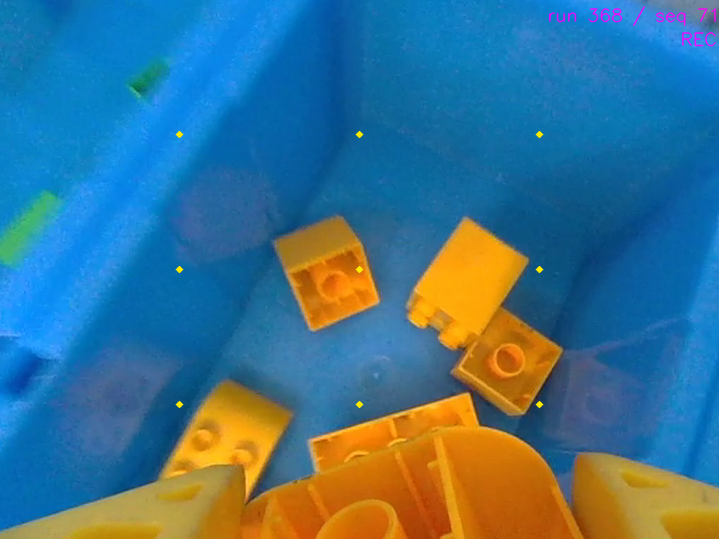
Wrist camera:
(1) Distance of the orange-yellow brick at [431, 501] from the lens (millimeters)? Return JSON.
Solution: {"value_mm": 96}
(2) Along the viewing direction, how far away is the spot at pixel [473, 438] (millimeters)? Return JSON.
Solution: {"value_mm": 92}
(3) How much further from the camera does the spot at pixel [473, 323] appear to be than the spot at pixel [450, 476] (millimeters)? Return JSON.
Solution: {"value_mm": 123}
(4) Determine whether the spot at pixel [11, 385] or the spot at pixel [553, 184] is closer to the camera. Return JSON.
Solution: {"value": "spot at pixel [11, 385]"}
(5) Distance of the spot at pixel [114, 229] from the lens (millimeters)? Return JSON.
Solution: {"value_mm": 136}
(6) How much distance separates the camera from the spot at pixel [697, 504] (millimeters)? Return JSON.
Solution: {"value_mm": 68}
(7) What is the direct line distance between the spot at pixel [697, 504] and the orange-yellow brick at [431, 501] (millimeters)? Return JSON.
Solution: {"value_mm": 43}
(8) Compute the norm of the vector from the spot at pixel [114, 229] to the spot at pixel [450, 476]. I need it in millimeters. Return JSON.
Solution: {"value_mm": 98}
